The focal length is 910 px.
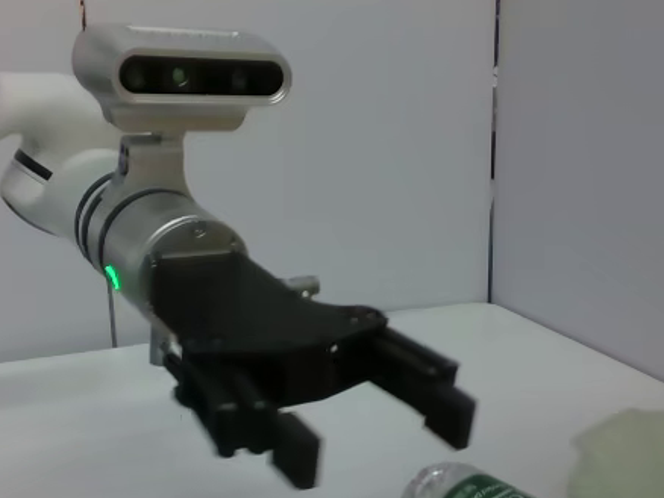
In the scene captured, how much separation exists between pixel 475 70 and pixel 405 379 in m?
0.65

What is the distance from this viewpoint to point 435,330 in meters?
0.91

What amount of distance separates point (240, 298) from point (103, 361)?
479 millimetres

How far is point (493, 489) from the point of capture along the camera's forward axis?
1.485 ft

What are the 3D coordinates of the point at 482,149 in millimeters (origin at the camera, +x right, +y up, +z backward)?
(158, 105, -984)

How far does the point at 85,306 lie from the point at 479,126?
44.3 cm

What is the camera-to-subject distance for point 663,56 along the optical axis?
0.73 metres

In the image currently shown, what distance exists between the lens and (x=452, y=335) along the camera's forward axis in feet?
2.94

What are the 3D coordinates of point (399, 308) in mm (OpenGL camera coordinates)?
(72, -63, -983)

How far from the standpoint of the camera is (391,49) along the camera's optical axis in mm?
926

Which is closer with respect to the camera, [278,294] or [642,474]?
[278,294]

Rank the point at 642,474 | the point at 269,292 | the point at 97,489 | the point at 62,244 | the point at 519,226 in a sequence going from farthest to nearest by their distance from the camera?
1. the point at 519,226
2. the point at 62,244
3. the point at 97,489
4. the point at 642,474
5. the point at 269,292

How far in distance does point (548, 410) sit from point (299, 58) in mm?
409

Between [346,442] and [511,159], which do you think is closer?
[346,442]

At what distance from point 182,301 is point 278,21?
54.7 cm

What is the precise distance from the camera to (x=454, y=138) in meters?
0.97

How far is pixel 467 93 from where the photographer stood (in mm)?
964

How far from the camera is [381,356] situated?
377 mm

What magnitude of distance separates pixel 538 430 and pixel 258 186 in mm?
377

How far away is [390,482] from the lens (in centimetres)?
59.5

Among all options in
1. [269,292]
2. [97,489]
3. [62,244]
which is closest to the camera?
[269,292]

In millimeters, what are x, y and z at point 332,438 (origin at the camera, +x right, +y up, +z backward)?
(1, -138, -663)

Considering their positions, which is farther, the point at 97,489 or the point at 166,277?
the point at 97,489
